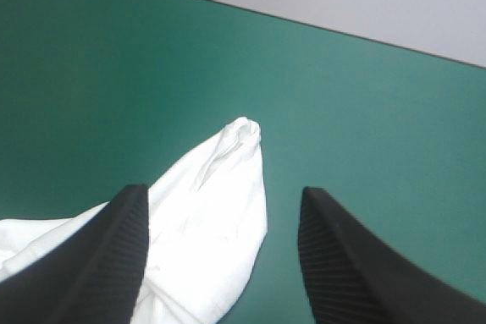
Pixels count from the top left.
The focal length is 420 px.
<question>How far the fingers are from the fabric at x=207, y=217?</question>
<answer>19 centimetres.</answer>
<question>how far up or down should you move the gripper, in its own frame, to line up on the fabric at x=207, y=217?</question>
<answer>Down: 11 centimetres.</answer>
